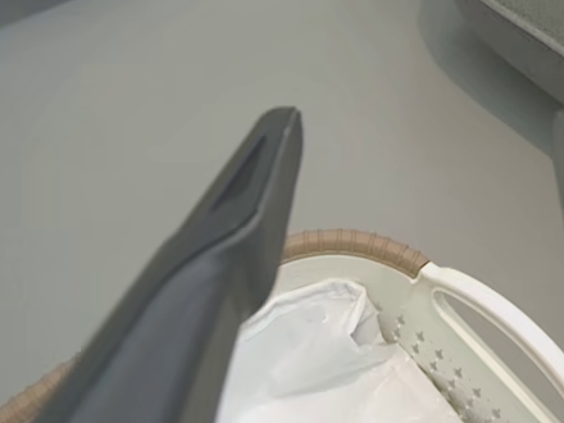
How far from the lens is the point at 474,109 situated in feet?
1.71

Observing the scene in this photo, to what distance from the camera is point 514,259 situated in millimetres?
450

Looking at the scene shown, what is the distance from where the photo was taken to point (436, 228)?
0.47 metres

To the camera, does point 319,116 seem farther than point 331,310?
Yes

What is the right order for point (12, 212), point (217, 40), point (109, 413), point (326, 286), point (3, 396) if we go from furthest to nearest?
1. point (217, 40)
2. point (12, 212)
3. point (3, 396)
4. point (326, 286)
5. point (109, 413)

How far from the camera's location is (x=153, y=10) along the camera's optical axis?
0.59 metres

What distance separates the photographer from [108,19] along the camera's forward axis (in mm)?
583

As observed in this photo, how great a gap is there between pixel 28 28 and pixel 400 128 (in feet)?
1.12

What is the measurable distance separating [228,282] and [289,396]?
0.949 feet

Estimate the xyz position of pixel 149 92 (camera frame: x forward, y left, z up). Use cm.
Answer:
(54.1, 10.9, 10.0)

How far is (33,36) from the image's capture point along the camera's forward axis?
1.888 feet

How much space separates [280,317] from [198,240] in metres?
0.24

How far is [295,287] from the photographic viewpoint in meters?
0.31

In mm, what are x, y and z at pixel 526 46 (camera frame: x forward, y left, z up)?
(434, -183, 122)

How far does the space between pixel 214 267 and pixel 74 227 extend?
1.380 feet

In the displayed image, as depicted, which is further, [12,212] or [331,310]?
[12,212]

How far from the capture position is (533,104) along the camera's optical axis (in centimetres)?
52.0

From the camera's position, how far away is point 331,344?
33.4 cm

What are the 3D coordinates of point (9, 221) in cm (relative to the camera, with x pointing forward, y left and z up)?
(48.5, 18.7, -0.4)

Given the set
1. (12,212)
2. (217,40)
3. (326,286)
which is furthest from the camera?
(217,40)

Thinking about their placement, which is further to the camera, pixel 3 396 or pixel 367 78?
pixel 367 78

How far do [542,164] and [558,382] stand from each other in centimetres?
28.1

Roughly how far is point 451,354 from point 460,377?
0.01 metres
